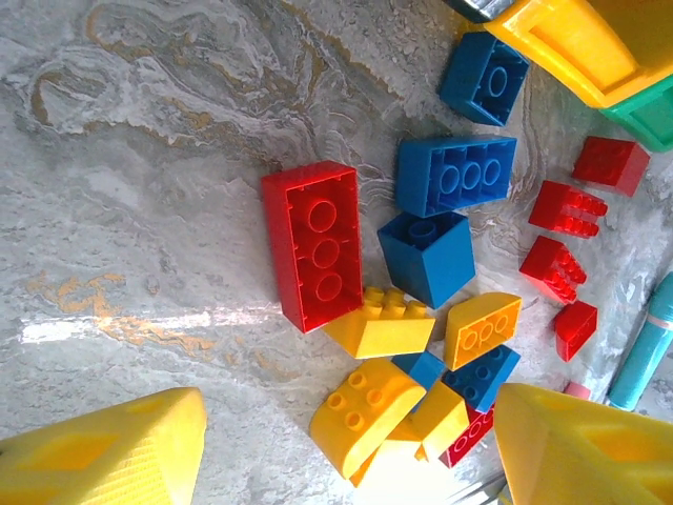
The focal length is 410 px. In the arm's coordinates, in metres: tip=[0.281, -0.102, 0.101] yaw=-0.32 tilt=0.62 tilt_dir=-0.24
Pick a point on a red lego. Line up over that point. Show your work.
Red lego: at (315, 244)
Going straight down, the gripper lands at: (211, 268)
Error right in the image ~ 0.036 m
Error up in the image ~ 0.009 m
Image right, in the arm's axes = (cos(yaw), sin(yaw)) = (cos(-0.32), sin(-0.32)) = (0.949, -0.315)
Image up, in the arm's axes = (-sin(yaw), cos(yaw)) = (0.315, 0.949)
Move = error right * image right + error up * image up = 0.036 * (0.949, -0.315) + 0.009 * (0.315, 0.949) = (0.037, -0.003) m
New position = tip + move = (0.281, -0.102) + (0.037, -0.003) = (0.318, -0.105) m
Distance to move = sqrt(0.037**2 + (-0.003)**2) = 0.037 m
Lined up before moving (within 0.02 m)? 0.037 >= 0.02, so no
